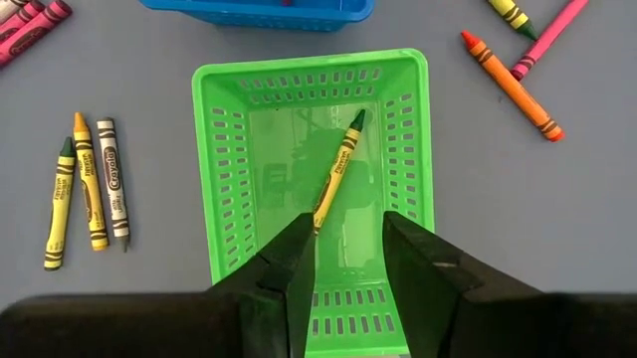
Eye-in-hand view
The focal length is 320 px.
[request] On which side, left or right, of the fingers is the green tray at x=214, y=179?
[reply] left
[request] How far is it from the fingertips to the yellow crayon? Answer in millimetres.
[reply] 99
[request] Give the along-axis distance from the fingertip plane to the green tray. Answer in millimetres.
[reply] 56
